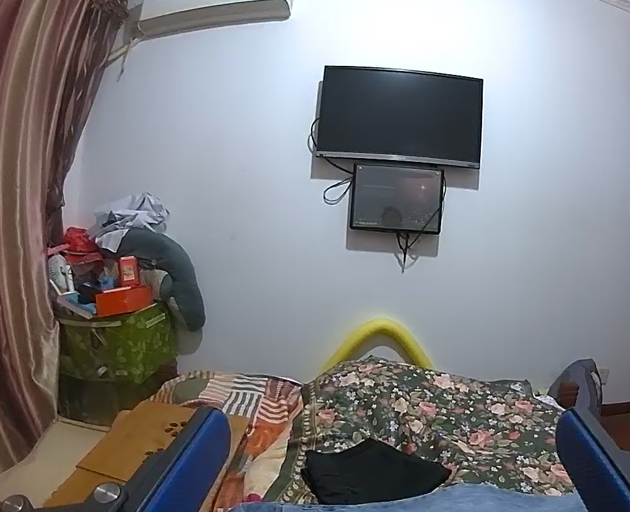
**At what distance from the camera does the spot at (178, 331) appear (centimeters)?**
188 cm

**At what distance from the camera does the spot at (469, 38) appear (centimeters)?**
160 cm

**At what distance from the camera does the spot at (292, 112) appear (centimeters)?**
174 cm

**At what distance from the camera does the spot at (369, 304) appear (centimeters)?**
177 cm

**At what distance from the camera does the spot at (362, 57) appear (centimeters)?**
168 cm

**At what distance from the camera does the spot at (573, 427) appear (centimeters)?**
9 cm

